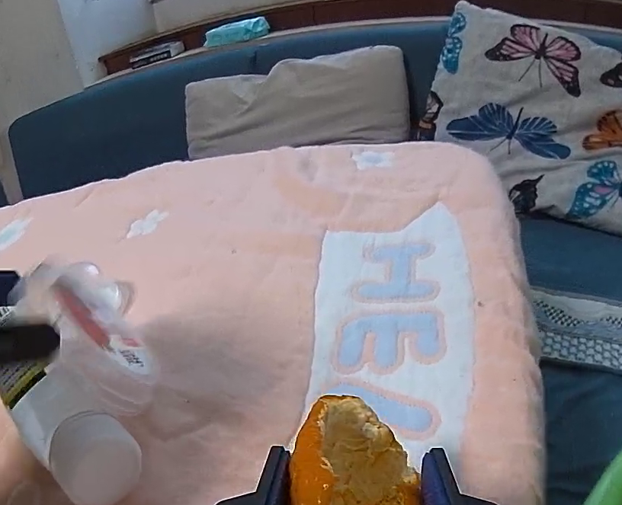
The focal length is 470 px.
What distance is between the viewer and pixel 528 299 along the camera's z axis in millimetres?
254

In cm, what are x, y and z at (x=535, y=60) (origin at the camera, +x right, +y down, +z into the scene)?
(45.9, -43.4, 86.7)

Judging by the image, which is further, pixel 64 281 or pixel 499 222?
pixel 499 222

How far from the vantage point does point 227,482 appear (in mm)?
182

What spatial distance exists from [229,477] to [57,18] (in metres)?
1.76

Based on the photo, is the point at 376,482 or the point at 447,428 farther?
the point at 447,428

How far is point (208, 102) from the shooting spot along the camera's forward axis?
1.18m

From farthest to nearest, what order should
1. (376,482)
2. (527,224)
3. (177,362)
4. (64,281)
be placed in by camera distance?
1. (527,224)
2. (177,362)
3. (64,281)
4. (376,482)

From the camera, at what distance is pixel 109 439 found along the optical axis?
17.0 centimetres

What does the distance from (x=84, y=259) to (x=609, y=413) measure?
607 millimetres

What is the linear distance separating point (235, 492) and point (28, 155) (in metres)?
1.75

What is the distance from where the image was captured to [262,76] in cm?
114.5

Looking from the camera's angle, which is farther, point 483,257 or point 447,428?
point 483,257

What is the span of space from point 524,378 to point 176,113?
1272 millimetres

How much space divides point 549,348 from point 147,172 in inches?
22.59

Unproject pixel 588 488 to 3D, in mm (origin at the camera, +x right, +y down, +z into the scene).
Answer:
(304, 248, 399)

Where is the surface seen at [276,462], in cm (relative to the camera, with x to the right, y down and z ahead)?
(-0.9, 5.0, 10.5)

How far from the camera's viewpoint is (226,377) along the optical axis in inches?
9.28

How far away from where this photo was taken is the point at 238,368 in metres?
0.24

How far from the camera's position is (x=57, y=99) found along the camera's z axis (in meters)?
1.54

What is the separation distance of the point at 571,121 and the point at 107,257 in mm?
896

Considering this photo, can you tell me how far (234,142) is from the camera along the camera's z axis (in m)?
1.15

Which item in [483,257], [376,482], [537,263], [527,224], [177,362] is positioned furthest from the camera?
[527,224]
